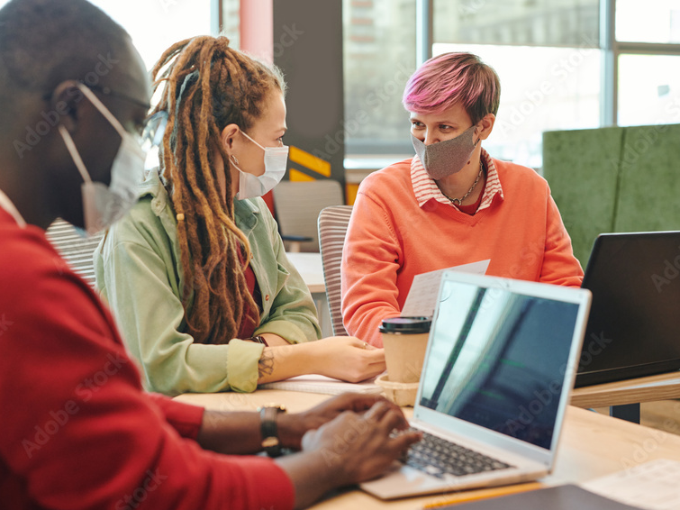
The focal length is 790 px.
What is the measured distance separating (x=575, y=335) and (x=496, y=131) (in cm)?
619

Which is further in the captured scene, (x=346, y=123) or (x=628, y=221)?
(x=346, y=123)

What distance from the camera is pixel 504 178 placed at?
2.06m

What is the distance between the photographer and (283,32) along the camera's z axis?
5441 millimetres

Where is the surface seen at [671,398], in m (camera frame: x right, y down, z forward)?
(0.58, 0.25, 1.41)

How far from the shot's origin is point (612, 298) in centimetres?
131

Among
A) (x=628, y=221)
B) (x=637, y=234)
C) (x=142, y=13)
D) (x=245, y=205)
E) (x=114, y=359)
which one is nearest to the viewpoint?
(x=114, y=359)

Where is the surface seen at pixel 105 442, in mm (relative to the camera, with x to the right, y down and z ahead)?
(-212, 170, 704)

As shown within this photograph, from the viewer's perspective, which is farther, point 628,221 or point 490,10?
point 490,10

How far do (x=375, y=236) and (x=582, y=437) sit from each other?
92cm

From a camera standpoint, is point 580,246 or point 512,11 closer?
point 580,246

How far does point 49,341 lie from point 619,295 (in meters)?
0.95

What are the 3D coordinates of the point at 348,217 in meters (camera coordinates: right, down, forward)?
(0.02, -0.11, 2.29)

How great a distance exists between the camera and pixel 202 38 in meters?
1.56

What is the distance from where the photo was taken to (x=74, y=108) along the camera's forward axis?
0.84 m

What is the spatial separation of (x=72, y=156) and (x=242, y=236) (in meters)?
0.71

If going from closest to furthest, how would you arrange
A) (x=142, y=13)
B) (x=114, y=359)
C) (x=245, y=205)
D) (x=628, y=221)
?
(x=114, y=359) → (x=245, y=205) → (x=628, y=221) → (x=142, y=13)

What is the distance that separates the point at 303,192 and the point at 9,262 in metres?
4.52

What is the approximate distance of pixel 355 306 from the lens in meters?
1.80

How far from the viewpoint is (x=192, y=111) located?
152 centimetres

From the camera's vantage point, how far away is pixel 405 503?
843 mm

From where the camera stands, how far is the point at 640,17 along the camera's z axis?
293 inches

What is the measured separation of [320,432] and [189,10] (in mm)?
5213
